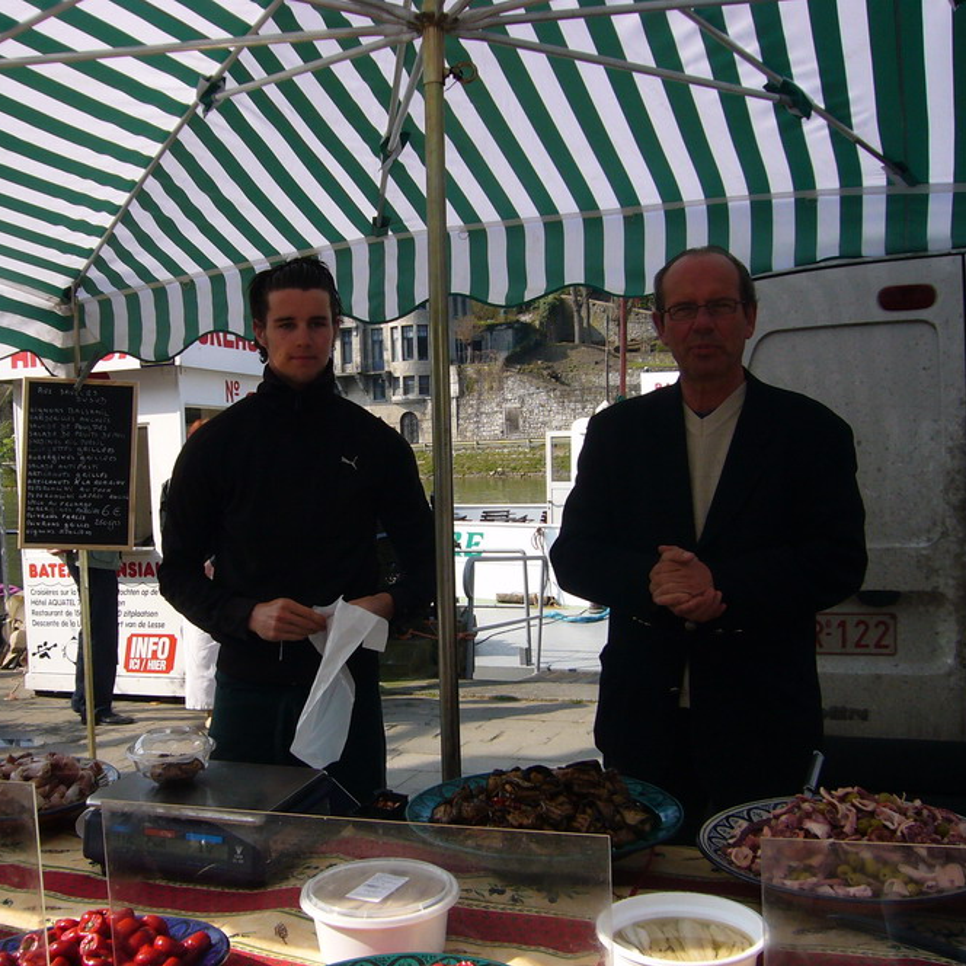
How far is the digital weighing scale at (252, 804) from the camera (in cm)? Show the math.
Edges: (93, 796), (347, 816)
Actual span ≈ 34.0 cm
Span in pixels = sqrt((347 - 93)^2 + (816 - 796)^2) = 255 px
Focal length ≈ 1040 px
Depth = focal length * actual span / span in pixels = 1040 * 34.0 / 255 = 138.7 cm
